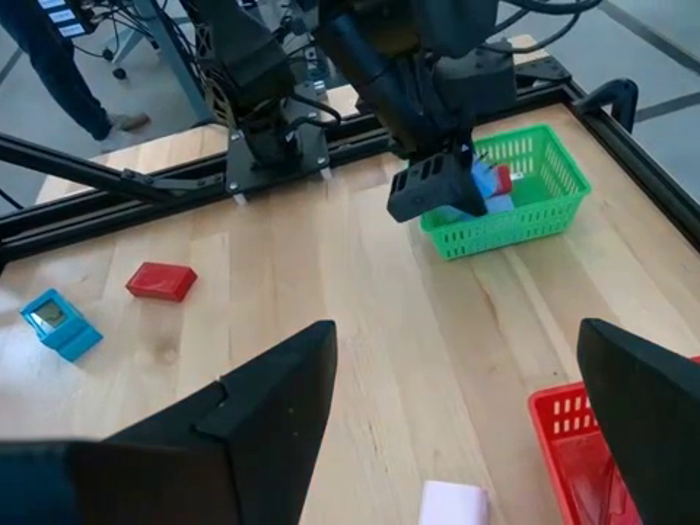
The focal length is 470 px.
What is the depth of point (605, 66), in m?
2.17
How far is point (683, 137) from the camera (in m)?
1.77
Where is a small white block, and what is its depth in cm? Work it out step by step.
Location: (455, 503)
Endpoints: (422, 503), (487, 503)
Size in the image = 487 - 422 = 65 px
True size ≈ 4.1 cm
Distance from the camera = focal length · true size / size in the image = 470 · 4.1 / 65 = 29.6 cm
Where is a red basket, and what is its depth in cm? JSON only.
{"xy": [591, 493], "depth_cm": 30.6}
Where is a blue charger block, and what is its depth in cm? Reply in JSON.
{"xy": [66, 333], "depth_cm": 44.3}
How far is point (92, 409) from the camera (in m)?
0.41
